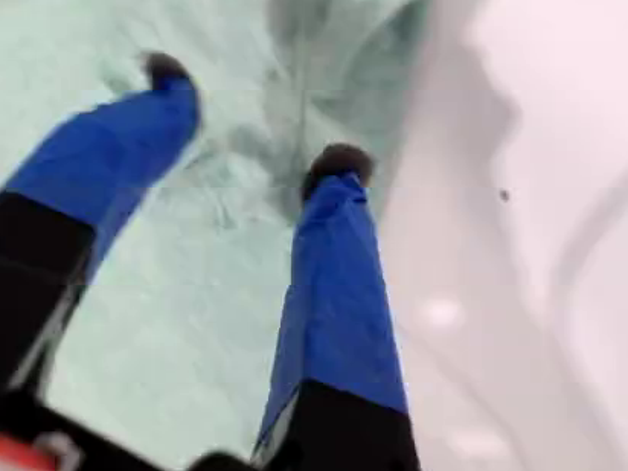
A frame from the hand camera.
(1) Q: distance between the spot at 177,272 and the spot at 576,163 in inches?
Solution: The vector from the spot at 177,272 to the spot at 576,163 has a length of 7.5 inches.
(2) At what distance from the camera does the spot at 229,247 appear in inches?
Solution: Measured from the camera, the spot at 229,247 is 13.8 inches away.
(3) What's the distance between the spot at 240,330 and the spot at 281,214 in inches?
Solution: In the real scene, the spot at 240,330 and the spot at 281,214 are separated by 2.5 inches, point to point.
(4) Between the spot at 509,60 and the spot at 240,330, how much farther out is the latter in inches?
Solution: The depth gap between the spot at 509,60 and the farther spot at 240,330 is 2.9 inches.
